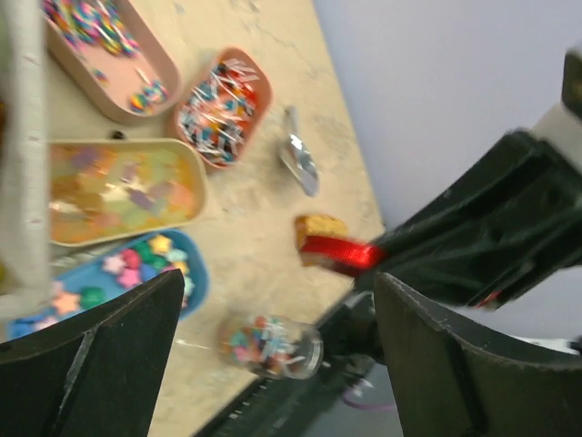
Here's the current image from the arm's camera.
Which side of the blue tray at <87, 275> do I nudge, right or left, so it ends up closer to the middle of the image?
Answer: Left
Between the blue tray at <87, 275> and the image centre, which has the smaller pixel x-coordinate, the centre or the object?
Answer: The object
